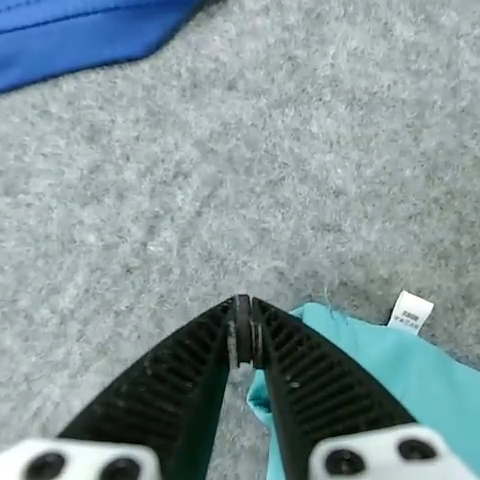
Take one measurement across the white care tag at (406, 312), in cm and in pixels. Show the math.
Real span ≈ 1.3 cm
Opposite edges: (393, 307), (424, 320)
Span in the image = sqrt((424 - 393)^2 + (320 - 307)^2) = 34 px
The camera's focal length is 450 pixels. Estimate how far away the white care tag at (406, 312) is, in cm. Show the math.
Distance = focal length * real span / span in the image = 450 * 1.3 / 34 = 17.2 cm
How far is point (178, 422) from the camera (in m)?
0.084
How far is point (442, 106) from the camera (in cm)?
17.4
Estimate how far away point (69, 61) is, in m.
0.153
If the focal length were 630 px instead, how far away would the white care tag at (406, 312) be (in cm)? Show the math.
Distance = focal length * real span / span in the image = 630 * 1.3 / 34 = 24.1 cm
